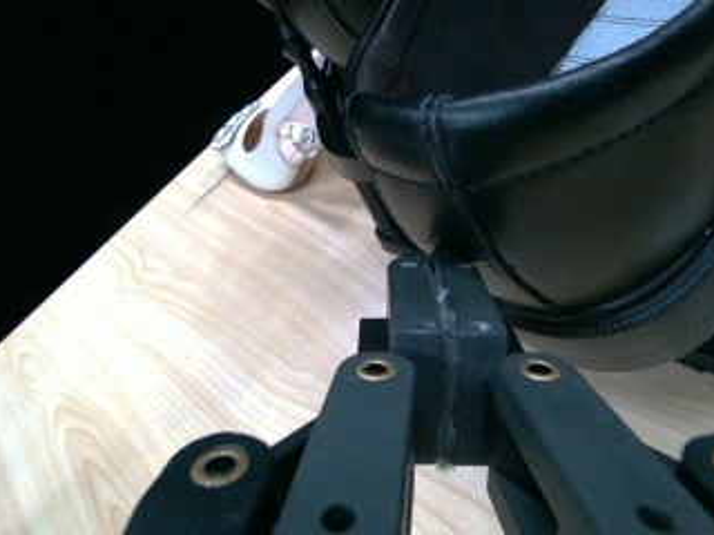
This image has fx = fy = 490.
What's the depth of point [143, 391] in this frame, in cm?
34.8cm
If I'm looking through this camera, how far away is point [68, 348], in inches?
16.5in
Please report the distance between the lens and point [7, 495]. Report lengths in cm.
34.2cm
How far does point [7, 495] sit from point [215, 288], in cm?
19.1cm
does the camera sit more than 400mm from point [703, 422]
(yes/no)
No
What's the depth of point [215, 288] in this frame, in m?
0.385m
